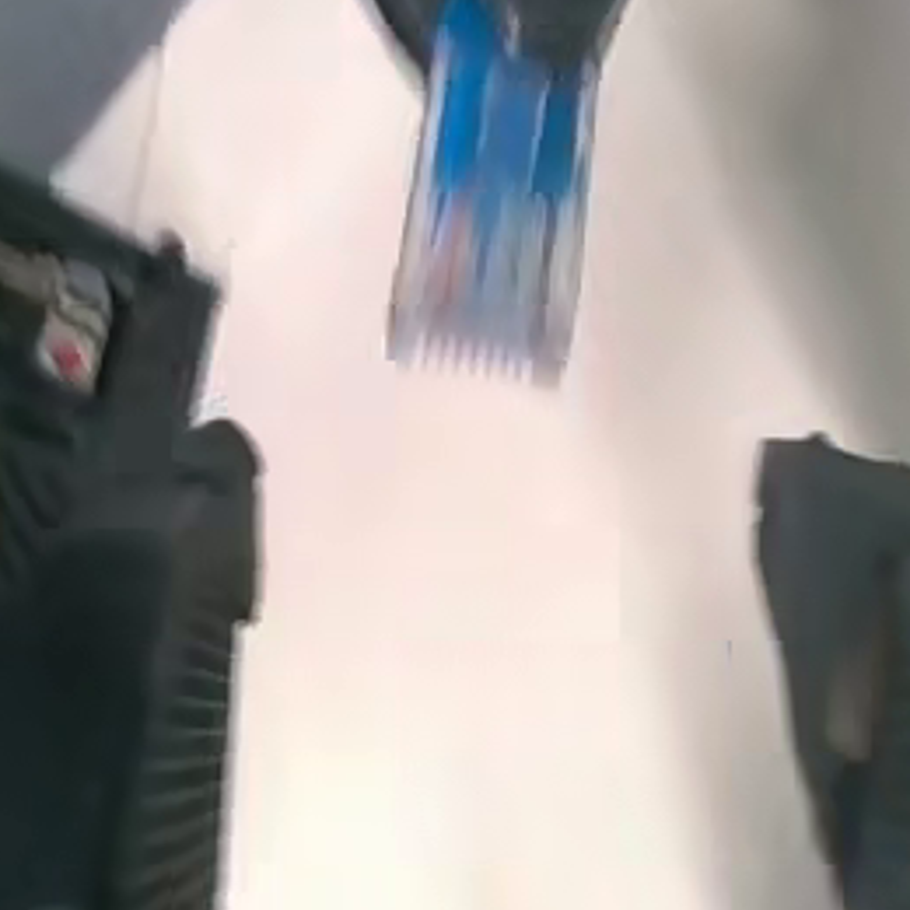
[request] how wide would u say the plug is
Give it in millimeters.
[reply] about 11 mm
